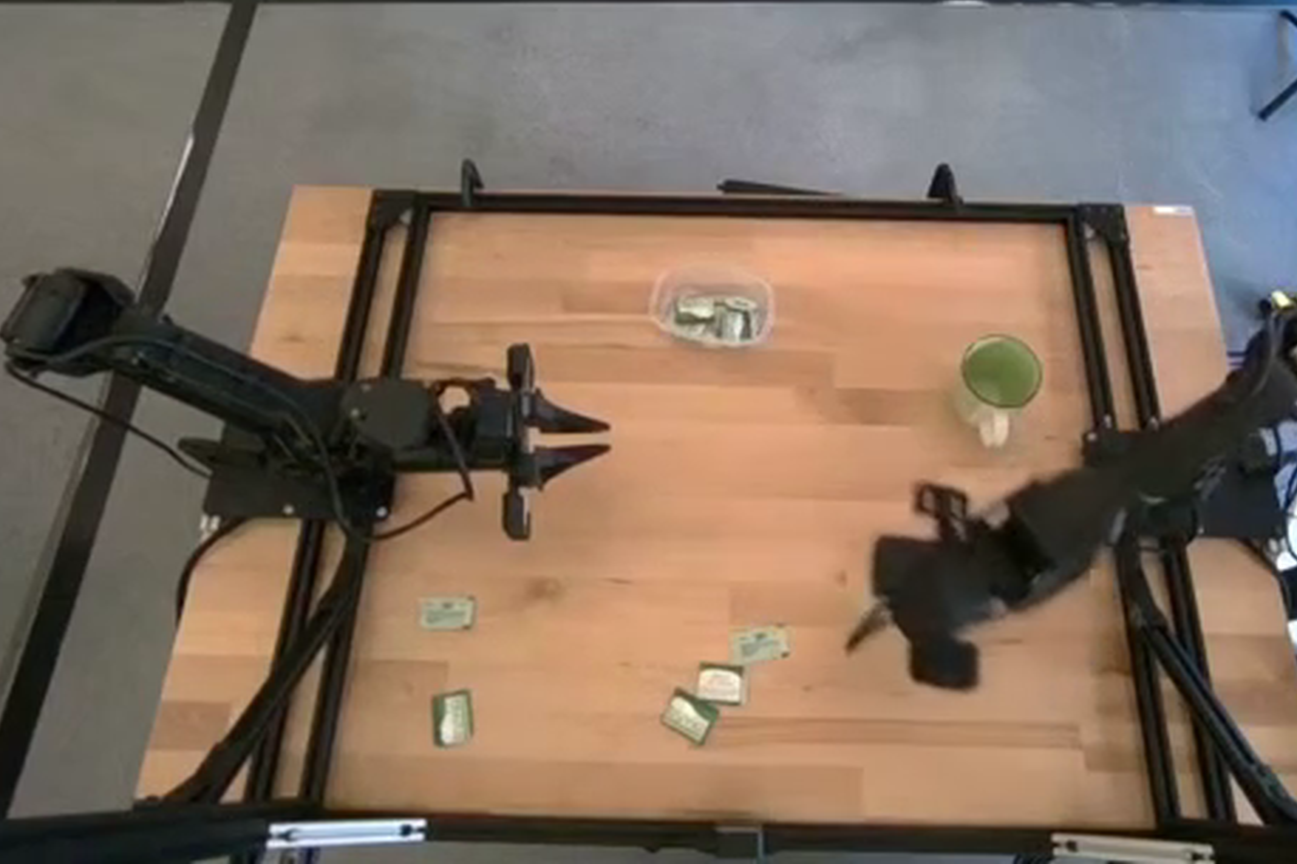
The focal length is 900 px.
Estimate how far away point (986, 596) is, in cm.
70.5
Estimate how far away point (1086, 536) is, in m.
0.666
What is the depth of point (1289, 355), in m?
0.693
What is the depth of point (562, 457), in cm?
84.6
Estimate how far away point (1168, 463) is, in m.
0.659
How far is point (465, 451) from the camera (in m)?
0.822
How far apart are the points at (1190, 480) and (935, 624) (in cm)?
36.0
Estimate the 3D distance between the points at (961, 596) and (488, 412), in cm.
42.0
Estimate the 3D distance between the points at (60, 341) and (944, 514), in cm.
78.8
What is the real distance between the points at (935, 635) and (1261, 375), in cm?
30.4
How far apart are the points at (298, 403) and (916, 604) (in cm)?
56.5
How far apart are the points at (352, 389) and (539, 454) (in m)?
0.171
